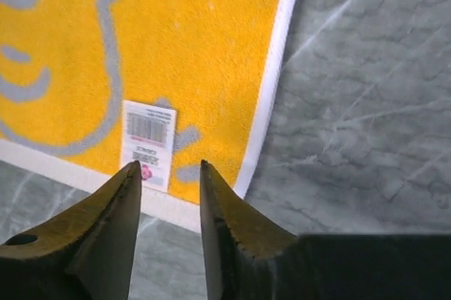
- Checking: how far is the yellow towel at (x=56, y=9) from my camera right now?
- 203 mm.
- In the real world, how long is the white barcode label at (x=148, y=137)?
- 43 mm.
